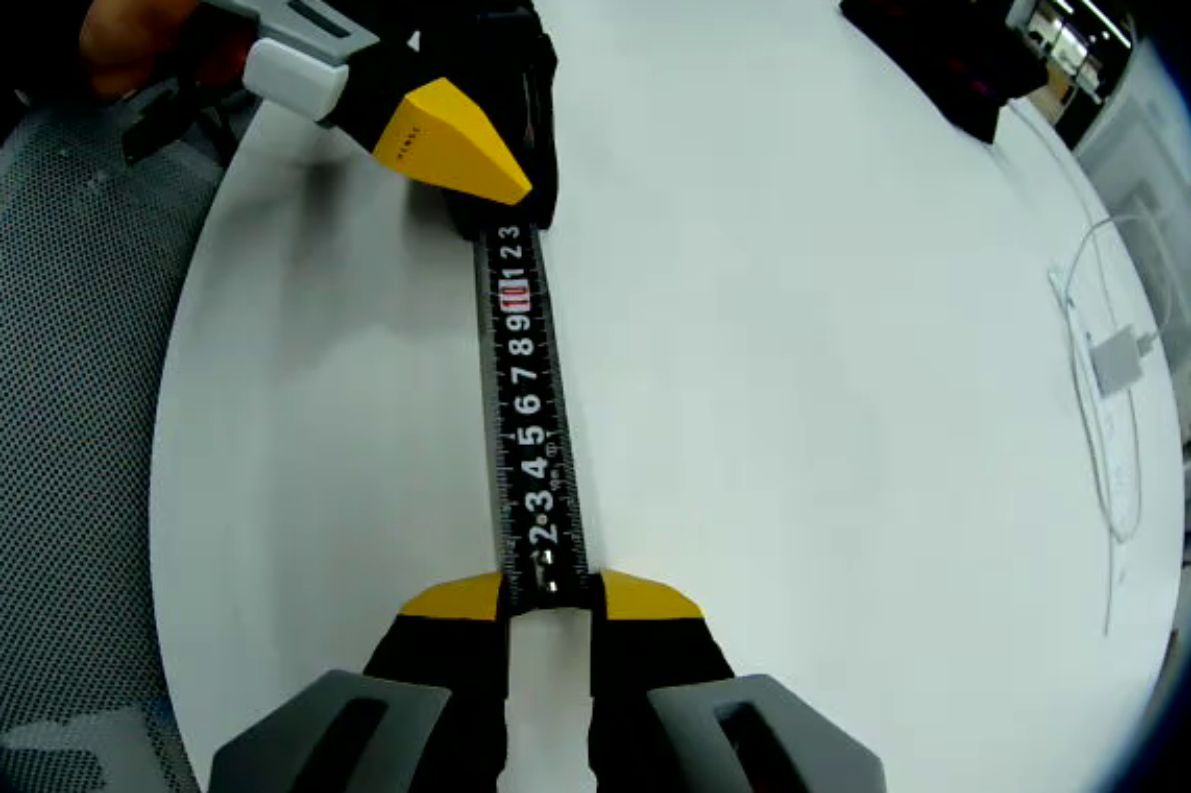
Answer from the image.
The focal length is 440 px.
Question: How wide is the tape measure, so I know how far to open the claw?
Answer: 2.2 cm

Question: So how far away from us is the tape measure in this picture?
Answer: 10.6 cm

